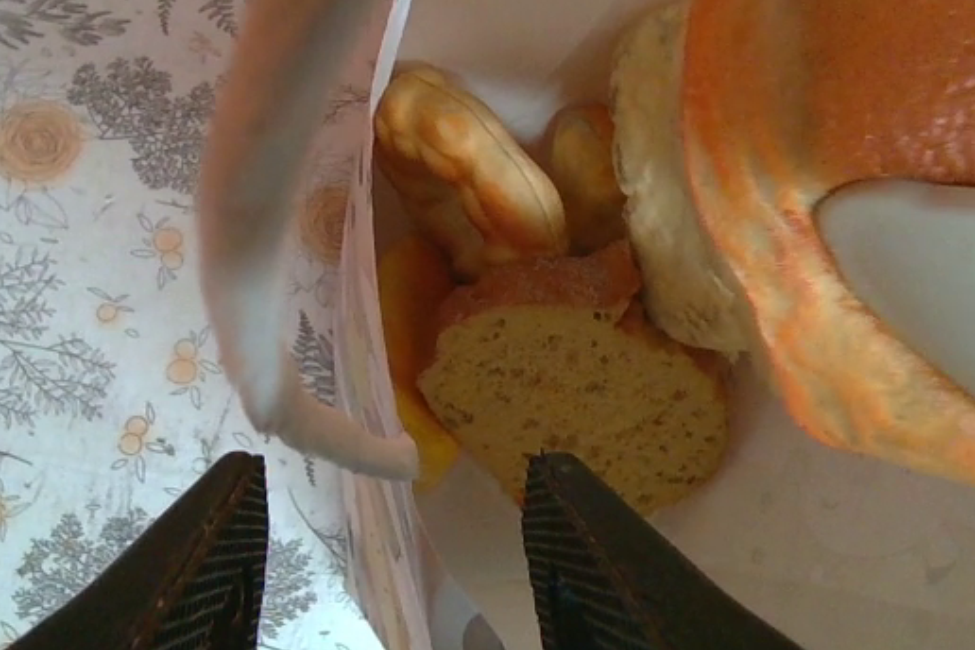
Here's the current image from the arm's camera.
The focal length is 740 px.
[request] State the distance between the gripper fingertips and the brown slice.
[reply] about 177 millimeters
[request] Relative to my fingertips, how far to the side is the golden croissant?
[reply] 27 millimeters to the right
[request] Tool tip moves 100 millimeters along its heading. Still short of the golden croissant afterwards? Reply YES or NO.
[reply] YES
